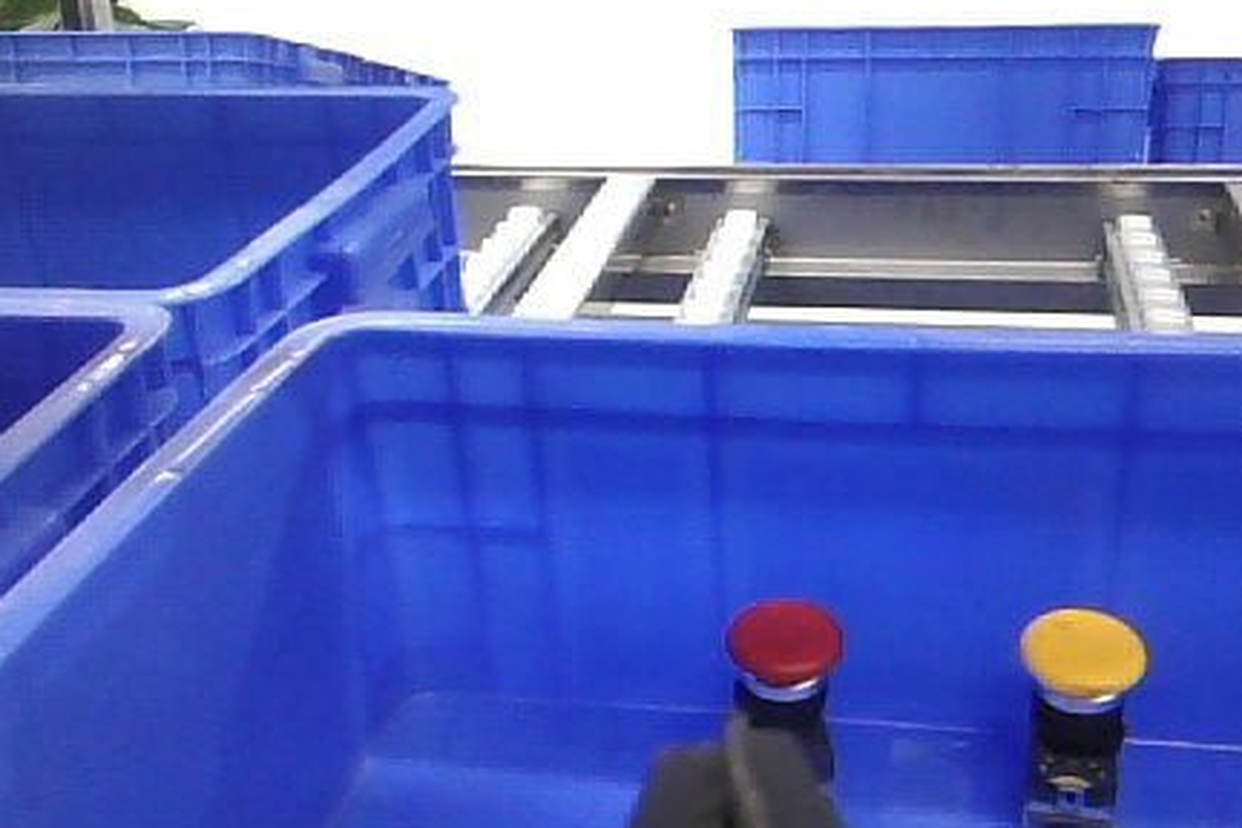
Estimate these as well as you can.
### Ignore everything else; how wide is the yellow button at (1082, 656)? Use a full sentence.
The real width of the yellow button at (1082, 656) is roughly 3.6 centimetres.

### closer to camera: the red button at (786, 642) or the roller conveyor? Use a full sentence.
Out of the red button at (786, 642) and the roller conveyor, closest to the camera is the red button.

### Quick check: how far is the roller conveyor at (941, 248) from the red button at (786, 642)? Use a full sentence.
The distance separating the roller conveyor and the red button at (786, 642) is roughly 54.4 centimetres.

